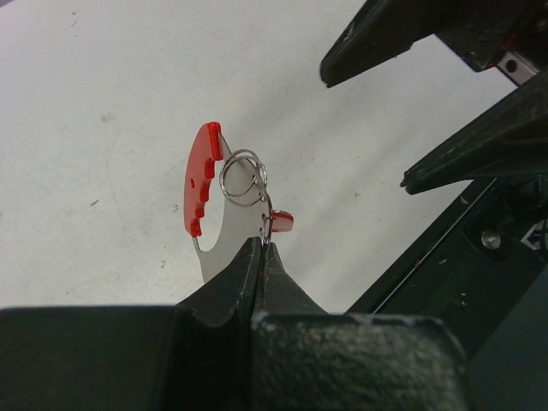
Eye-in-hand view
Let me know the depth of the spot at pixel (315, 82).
21.3 inches
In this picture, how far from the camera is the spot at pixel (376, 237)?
19.3 inches
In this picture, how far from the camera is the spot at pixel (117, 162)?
19.1 inches
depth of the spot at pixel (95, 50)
20.6 inches
